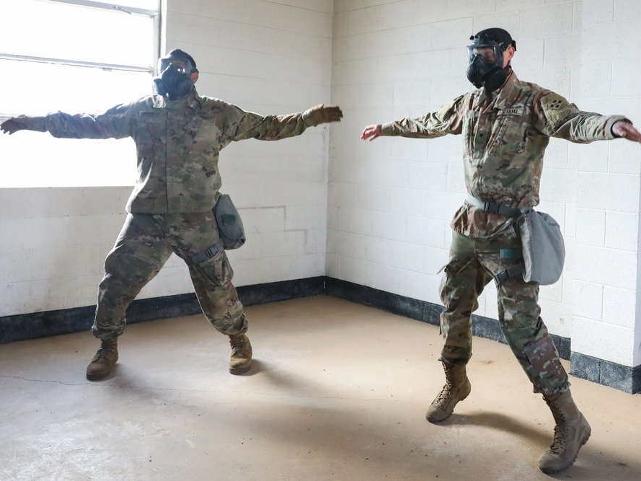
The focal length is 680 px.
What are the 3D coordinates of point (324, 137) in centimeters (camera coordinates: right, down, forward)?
(4, -94, 618)

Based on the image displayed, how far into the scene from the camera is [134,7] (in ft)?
16.5

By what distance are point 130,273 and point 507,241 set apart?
2.12 meters

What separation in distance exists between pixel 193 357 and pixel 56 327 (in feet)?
3.63

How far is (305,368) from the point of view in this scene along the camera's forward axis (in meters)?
4.28

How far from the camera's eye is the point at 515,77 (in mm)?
3132

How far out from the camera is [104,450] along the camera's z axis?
3026 millimetres

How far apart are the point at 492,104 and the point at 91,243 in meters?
3.09

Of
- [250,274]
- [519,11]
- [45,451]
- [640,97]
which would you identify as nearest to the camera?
[45,451]

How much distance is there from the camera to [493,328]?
4916 millimetres

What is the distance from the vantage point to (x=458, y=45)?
5.00 metres

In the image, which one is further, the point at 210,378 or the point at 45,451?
the point at 210,378

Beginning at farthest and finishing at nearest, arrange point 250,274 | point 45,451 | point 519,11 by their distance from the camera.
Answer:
point 250,274
point 519,11
point 45,451

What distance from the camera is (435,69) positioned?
5.19m

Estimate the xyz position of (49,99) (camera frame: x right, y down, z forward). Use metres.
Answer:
(-1.89, -0.98, 4.73)

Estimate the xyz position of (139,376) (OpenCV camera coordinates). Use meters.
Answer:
(-1.07, 0.81, 4.01)

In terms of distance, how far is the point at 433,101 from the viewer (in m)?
5.20

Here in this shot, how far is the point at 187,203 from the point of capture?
152 inches

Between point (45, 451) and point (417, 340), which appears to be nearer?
point (45, 451)

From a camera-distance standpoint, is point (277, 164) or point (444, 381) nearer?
point (444, 381)

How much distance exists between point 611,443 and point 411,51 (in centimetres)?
333

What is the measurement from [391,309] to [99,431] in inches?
117

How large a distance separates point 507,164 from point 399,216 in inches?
100
